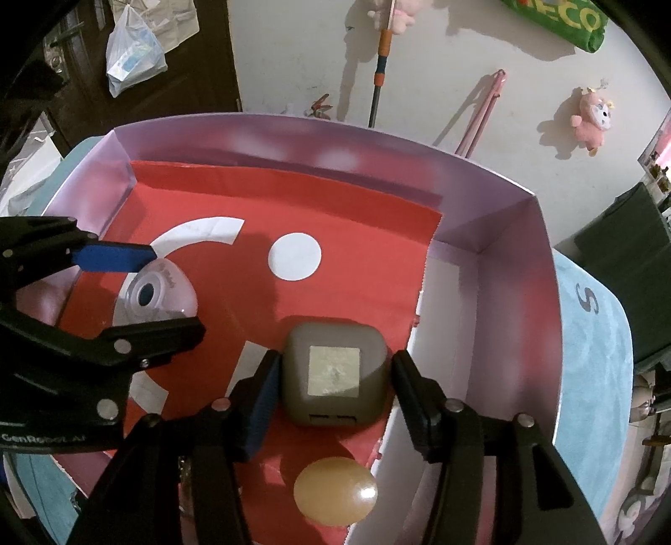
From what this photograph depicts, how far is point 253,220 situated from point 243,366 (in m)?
0.092

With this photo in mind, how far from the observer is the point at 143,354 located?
0.249 ft

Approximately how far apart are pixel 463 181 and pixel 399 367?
9.9cm

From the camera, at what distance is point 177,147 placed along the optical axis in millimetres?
138

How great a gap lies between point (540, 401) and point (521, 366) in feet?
0.072

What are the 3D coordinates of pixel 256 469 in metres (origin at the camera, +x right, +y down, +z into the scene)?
(-0.041, 0.091, 0.103)

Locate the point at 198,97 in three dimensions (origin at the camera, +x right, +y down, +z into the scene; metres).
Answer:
(-0.557, -0.783, 0.708)

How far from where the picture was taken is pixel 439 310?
5.71 inches

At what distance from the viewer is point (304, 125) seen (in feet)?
0.368

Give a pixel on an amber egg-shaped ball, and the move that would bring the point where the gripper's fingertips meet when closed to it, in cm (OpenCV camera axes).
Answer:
(334, 492), offset (-0.2, 5.2, -4.1)

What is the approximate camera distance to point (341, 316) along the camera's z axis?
0.137 meters

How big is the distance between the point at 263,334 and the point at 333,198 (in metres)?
0.088

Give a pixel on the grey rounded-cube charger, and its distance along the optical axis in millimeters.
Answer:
(334, 373), 106 millimeters

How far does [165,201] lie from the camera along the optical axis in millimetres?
165

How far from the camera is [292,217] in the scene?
0.158 meters

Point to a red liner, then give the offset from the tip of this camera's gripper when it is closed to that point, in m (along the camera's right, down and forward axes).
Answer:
(343, 217), offset (0.003, -0.082, 0.026)

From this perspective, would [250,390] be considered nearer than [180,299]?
Yes

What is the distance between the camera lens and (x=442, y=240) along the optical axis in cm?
15.9

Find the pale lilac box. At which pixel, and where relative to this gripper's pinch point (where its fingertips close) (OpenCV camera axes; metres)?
(511, 234), offset (0.097, -0.068, -0.010)

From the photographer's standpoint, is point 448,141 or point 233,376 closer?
point 233,376
